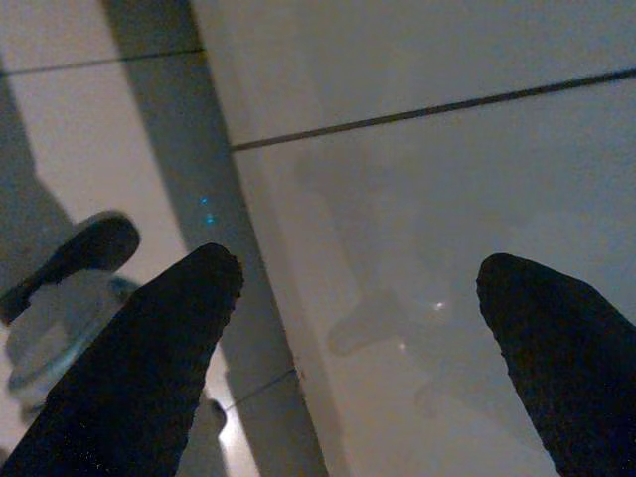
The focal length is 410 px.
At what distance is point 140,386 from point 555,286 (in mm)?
78

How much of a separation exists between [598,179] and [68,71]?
56.8 cm

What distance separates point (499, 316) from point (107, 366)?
81 millimetres

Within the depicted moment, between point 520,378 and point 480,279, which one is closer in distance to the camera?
point 520,378

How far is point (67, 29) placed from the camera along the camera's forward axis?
1.606ft

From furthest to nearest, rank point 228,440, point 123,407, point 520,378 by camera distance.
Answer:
point 228,440
point 520,378
point 123,407

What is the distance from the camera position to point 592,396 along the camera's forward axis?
63 mm

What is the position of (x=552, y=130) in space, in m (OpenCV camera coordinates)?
(0.130, -0.060, 0.220)

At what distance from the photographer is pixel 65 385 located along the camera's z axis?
62 mm

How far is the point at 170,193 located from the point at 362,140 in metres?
0.33

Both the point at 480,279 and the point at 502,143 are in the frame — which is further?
the point at 502,143

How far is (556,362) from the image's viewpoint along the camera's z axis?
0.07 meters

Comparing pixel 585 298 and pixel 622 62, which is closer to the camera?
pixel 585 298

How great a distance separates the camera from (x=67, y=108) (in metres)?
0.50

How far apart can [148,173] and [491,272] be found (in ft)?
1.79

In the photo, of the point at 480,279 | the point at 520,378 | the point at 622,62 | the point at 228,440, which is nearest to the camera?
the point at 520,378

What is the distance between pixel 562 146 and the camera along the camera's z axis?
0.22 m

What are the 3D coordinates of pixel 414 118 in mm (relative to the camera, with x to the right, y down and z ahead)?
(72, -89, 296)

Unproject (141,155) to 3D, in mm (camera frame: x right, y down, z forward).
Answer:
(-241, -114, 551)

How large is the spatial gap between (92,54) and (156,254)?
0.893 ft

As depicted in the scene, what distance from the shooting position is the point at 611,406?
6.0cm

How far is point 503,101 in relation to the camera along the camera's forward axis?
0.780ft

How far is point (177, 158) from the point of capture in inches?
22.44
